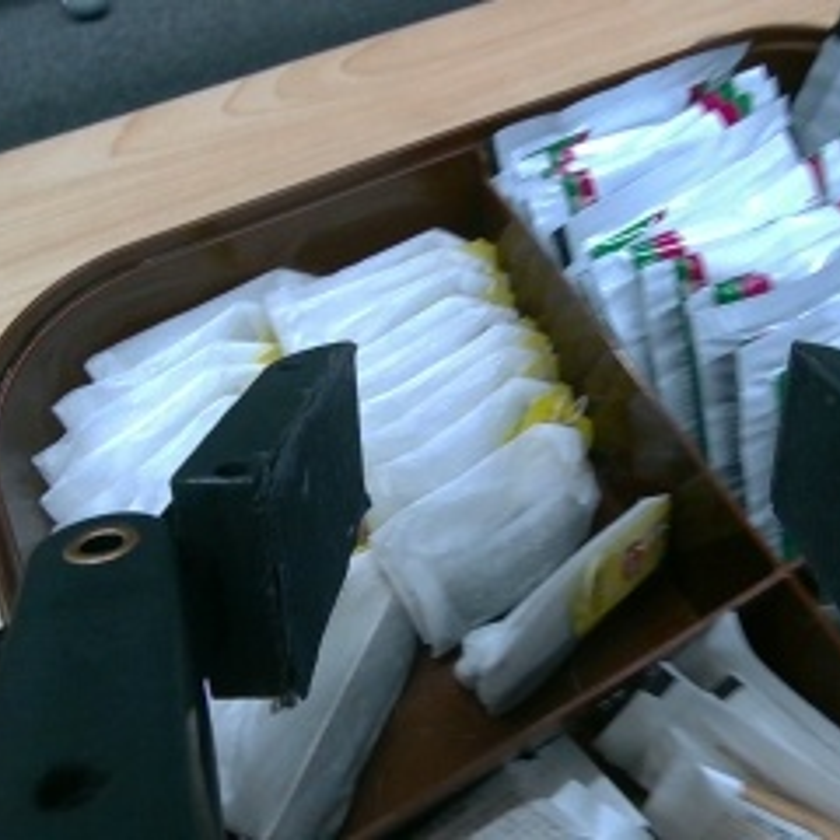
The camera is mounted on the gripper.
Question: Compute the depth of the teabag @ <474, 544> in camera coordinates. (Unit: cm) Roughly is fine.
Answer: approximately 17 cm

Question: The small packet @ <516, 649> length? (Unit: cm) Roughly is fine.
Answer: approximately 6 cm

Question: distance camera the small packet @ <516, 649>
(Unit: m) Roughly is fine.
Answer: approximately 0.15 m

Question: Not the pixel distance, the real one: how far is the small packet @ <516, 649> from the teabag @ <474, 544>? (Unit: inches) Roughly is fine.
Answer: approximately 1 in

